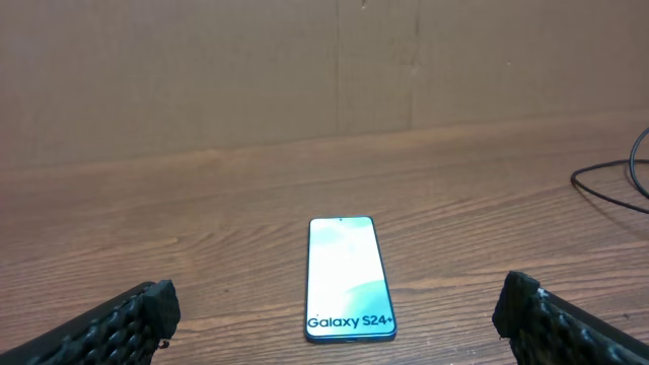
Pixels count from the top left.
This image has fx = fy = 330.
Which one is closer to the lens, the spot at pixel (415, 264) or the spot at pixel (444, 342), in this image? The spot at pixel (444, 342).
The spot at pixel (315, 111) from the spot at pixel (272, 98), distance (millimetres)? A rough figure will do. 82 millimeters.
When you look at this picture and think about how far things are from the camera, which would you say is nearer, the spot at pixel (463, 264) or the spot at pixel (315, 111)? The spot at pixel (463, 264).
